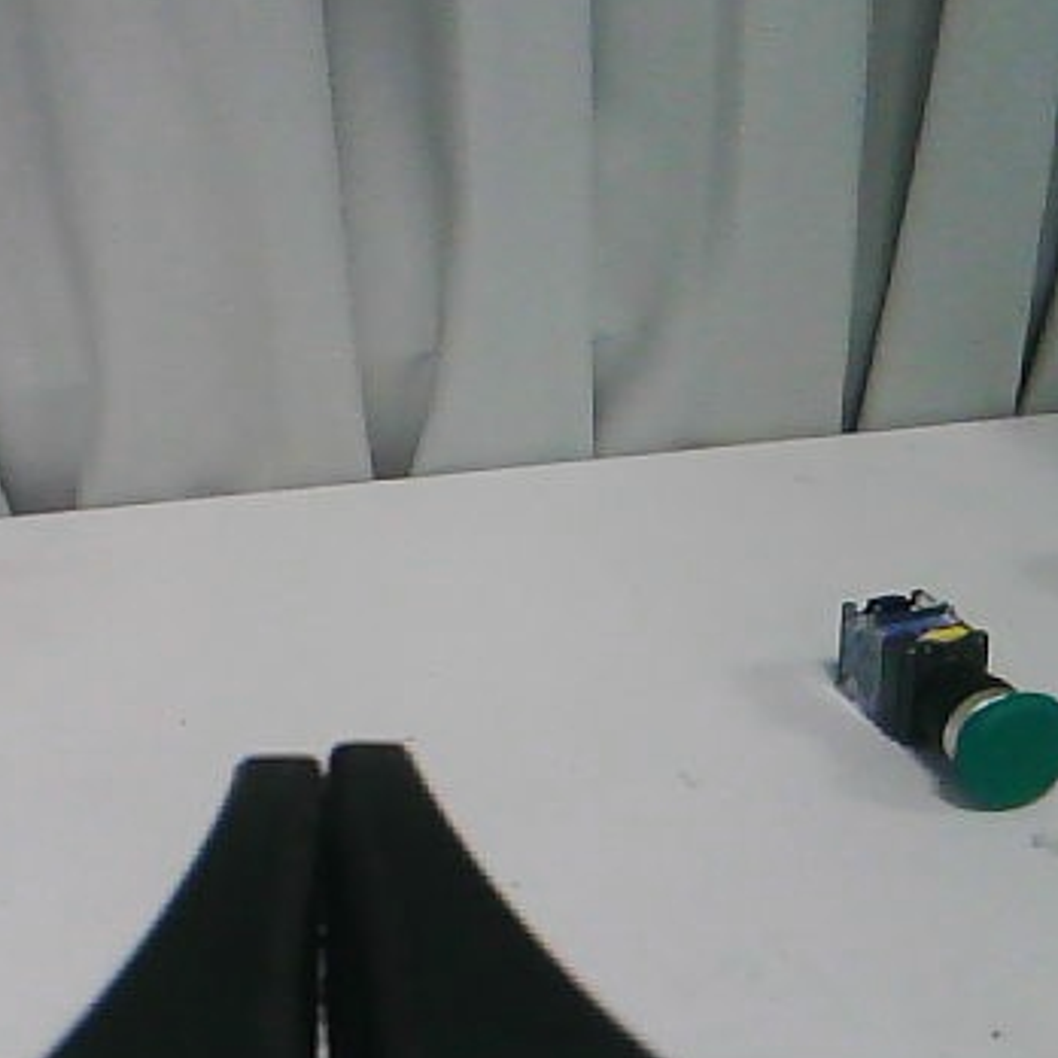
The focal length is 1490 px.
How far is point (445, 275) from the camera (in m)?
0.64
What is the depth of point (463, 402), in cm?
67.1
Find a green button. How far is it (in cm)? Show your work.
Position in the image: (1013, 743)
Edge pixels: (969, 792), (1057, 703)
Span in the image = √((1057 − 969)² + (792 − 703)²) = 125 px
True span ≈ 3.6 cm
Depth = focal length × true span ÷ span in the image = 1490 × 3.6 ÷ 125 = 42.9 cm
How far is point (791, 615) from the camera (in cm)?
55.9
